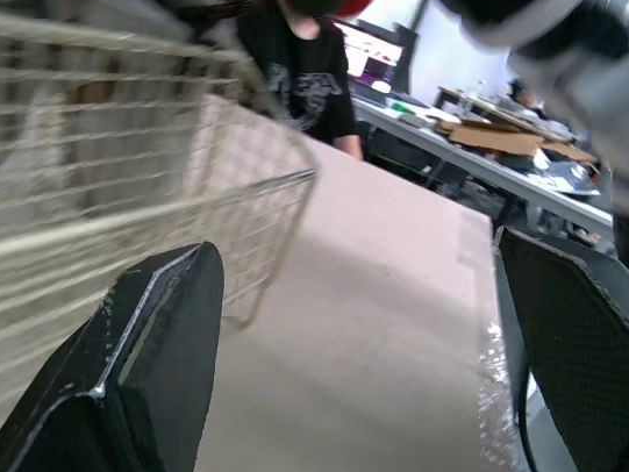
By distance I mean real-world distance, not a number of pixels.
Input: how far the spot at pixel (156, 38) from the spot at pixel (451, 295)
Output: 31.2 cm
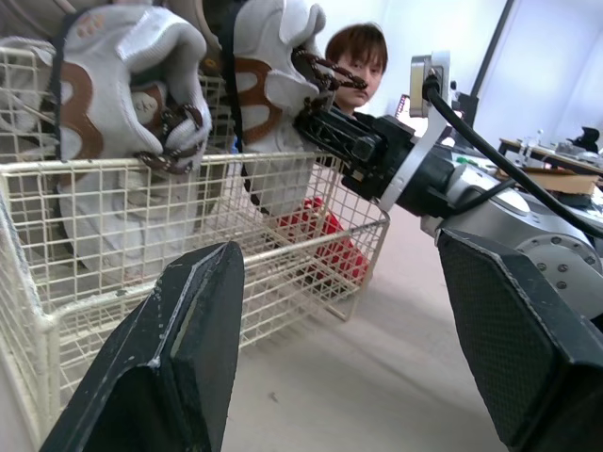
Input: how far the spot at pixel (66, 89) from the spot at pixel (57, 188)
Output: 5.1 cm
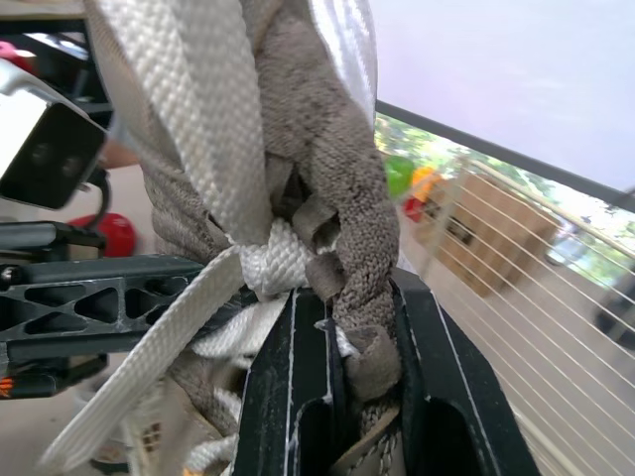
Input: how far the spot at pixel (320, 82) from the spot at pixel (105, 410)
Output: 9.1 cm
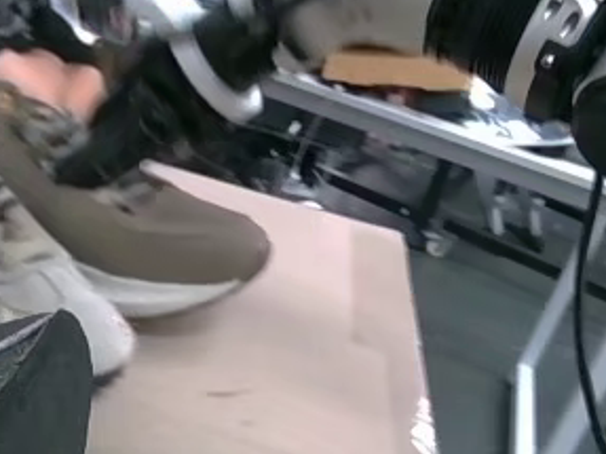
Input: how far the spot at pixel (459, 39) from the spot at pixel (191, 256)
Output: 16.9 cm
